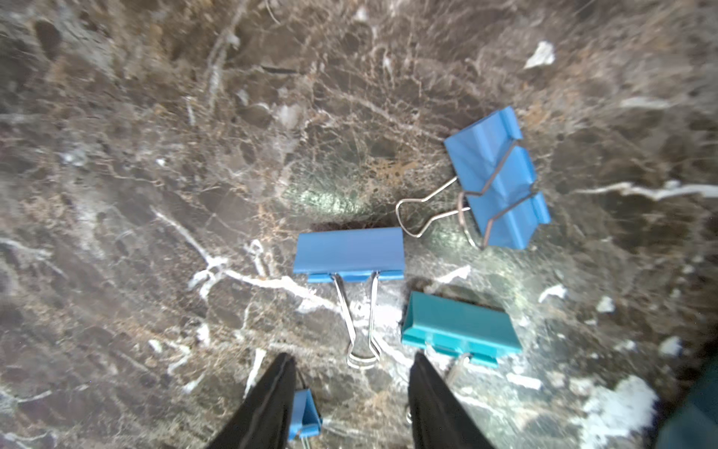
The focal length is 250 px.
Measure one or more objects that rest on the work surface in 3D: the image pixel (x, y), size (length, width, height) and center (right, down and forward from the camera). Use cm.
blue binder clip: [496, 176]; [5.8, 5.0, 1.9]; [4.6, -1.1, 11.2] cm
blue binder clip: [337, 257]; [5.8, 4.8, 2.3]; [-0.2, 3.0, 12.6] cm

